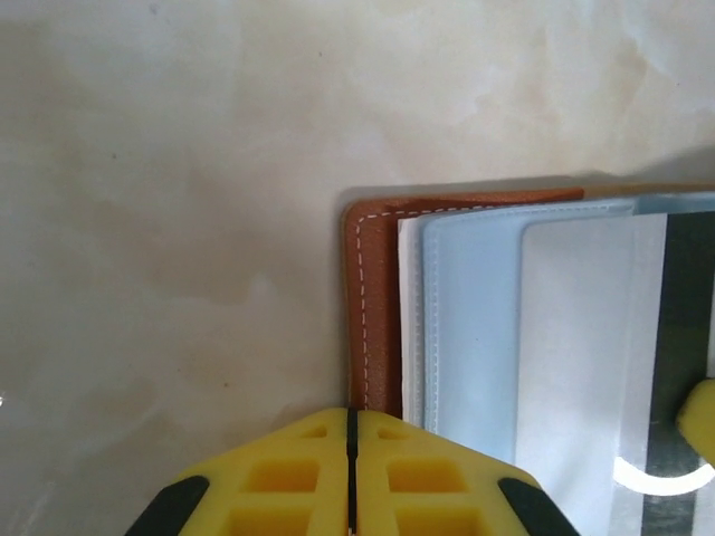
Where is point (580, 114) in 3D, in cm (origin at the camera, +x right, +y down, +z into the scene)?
(5.3, -3.6, 10.0)

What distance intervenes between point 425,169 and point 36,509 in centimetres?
9.5

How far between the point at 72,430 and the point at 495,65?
10.6 cm

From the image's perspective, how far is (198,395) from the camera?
8.3 centimetres

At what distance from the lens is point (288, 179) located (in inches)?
3.14

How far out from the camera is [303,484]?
7.1 centimetres

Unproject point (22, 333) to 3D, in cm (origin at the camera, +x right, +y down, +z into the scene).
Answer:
(-5.3, 1.0, 7.0)

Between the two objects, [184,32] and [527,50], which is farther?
[527,50]

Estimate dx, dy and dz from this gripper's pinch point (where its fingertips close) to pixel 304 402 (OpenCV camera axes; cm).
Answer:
(-1.0, -0.7, -0.3)

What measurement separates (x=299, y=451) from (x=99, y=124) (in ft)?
0.199

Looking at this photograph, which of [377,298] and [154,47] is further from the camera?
[377,298]

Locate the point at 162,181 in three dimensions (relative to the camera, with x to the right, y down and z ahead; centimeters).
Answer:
(-3.1, -1.5, 7.3)

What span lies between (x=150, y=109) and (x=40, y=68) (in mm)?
15

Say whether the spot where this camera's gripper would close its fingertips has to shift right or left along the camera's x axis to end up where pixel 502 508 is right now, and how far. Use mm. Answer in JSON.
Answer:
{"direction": "right", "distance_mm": 19}

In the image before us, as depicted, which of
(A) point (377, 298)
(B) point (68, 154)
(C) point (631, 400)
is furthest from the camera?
(C) point (631, 400)

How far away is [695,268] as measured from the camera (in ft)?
0.352

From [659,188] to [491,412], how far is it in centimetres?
7.4

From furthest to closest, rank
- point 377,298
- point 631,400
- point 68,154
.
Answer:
1. point 631,400
2. point 377,298
3. point 68,154

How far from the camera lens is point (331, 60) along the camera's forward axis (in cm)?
7.8

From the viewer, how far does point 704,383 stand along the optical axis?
0.112 meters

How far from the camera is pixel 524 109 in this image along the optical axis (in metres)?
0.095

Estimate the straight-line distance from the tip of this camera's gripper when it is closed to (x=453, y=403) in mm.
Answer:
22

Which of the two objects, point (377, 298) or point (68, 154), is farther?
point (377, 298)

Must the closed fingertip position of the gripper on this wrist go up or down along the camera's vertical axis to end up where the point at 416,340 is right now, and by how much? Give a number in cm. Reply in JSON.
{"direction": "up", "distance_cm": 2.0}

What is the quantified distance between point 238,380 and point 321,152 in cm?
4.6

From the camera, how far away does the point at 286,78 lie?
7.6cm

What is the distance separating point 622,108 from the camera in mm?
104
